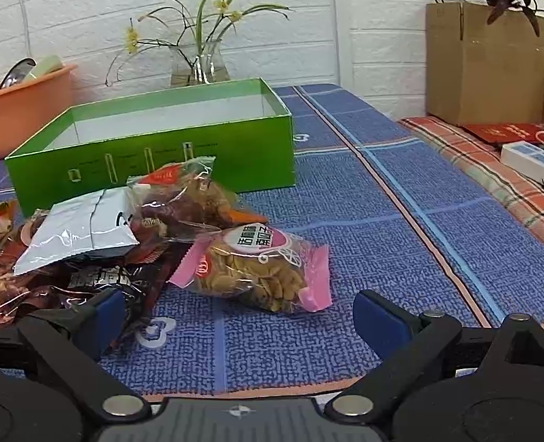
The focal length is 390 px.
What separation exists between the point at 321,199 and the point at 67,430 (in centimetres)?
31.2

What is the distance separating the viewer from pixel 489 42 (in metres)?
0.63

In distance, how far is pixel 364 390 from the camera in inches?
2.51

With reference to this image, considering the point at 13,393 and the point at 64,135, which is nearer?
the point at 13,393

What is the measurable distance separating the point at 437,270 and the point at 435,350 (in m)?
0.19

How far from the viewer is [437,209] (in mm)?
314

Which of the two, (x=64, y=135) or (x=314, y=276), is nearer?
(x=314, y=276)

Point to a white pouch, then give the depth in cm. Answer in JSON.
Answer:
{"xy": [82, 235], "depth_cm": 20.8}

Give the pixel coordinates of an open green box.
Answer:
(156, 159)

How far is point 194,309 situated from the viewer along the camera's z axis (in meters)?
0.23

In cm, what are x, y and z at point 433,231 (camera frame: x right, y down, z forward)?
(12.6, 0.9, 28.8)

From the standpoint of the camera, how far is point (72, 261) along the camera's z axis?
223 millimetres

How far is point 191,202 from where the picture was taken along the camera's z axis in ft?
0.81

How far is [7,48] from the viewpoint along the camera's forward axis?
26.06 inches

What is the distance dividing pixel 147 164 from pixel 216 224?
0.12 meters

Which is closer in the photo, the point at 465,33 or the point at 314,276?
the point at 314,276

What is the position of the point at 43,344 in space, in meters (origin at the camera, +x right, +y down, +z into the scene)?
(-0.047, 0.027, 0.069)

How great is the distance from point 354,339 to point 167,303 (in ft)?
0.39

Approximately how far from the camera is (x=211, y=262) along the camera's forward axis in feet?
0.70
